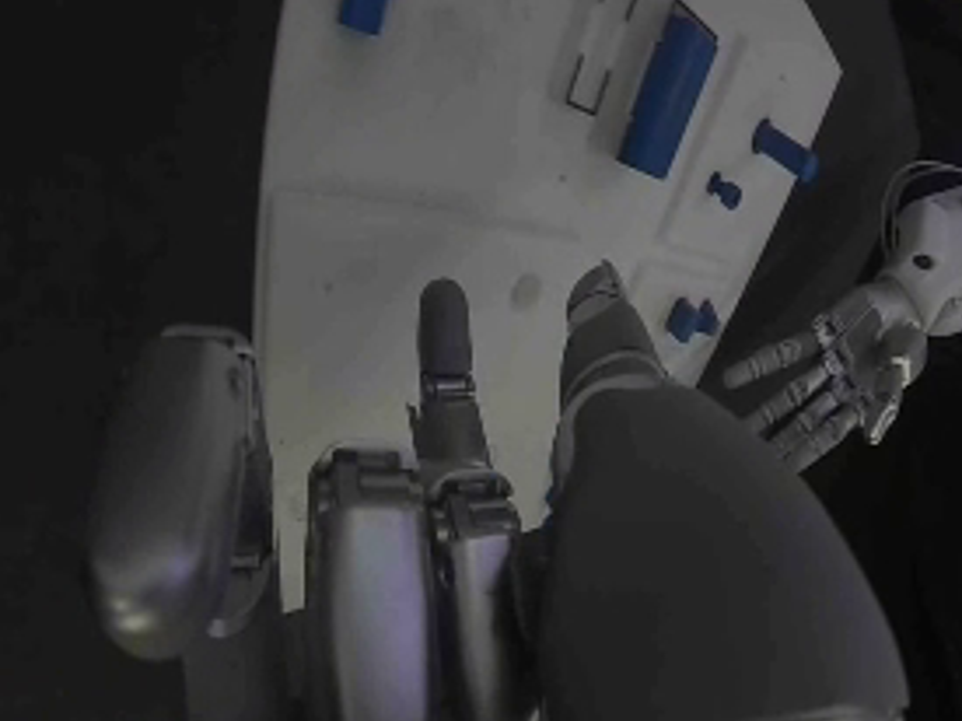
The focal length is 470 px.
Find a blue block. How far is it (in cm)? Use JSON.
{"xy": [673, 85], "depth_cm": 19.1}
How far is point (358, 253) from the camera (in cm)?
17.2
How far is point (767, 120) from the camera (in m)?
0.278
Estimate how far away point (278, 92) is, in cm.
13.0
